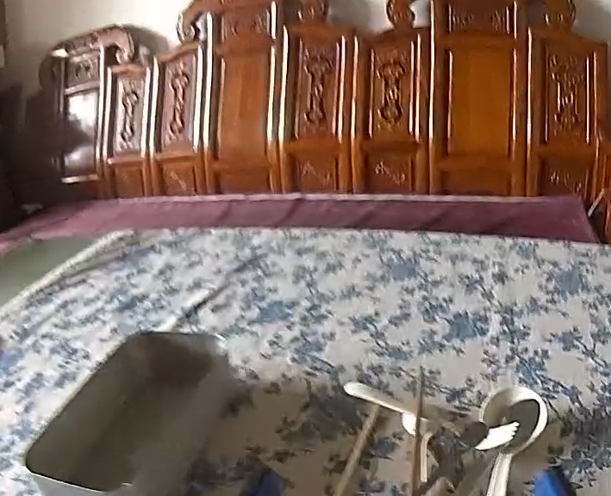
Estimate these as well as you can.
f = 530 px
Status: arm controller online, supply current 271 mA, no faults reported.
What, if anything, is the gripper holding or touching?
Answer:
The gripper does not appear to be holding anything.
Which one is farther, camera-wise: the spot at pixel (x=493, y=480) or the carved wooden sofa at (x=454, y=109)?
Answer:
carved wooden sofa at (x=454, y=109)
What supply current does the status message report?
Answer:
The reported supply current is 271 mA.
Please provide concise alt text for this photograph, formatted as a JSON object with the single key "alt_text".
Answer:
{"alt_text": "A grey rectangular container and assorted utensils on a blue and white floral cloth, with carved wooden furniture behind."}
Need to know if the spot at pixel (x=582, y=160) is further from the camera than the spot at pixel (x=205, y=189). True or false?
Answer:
False
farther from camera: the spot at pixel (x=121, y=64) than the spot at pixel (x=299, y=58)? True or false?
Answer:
True
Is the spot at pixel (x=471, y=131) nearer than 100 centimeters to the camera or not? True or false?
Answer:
False
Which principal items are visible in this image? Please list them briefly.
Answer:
Grey container, utensils, floral cloth, carved wooden furniture
